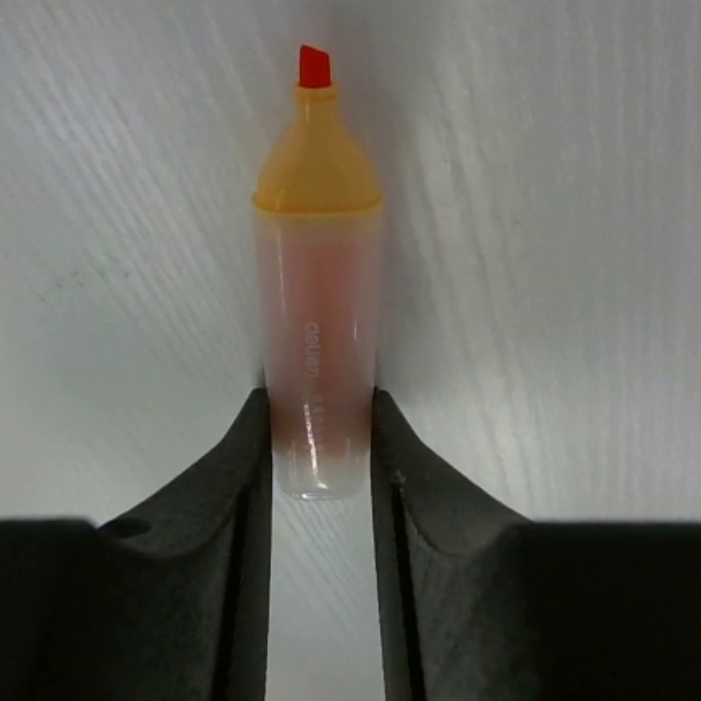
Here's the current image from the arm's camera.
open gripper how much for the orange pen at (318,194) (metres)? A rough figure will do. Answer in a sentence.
The orange pen at (318,194) is roughly 0.02 m across.
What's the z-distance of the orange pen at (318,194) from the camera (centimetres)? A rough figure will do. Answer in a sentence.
In camera coordinates, the orange pen at (318,194) has a depth of 11 cm.
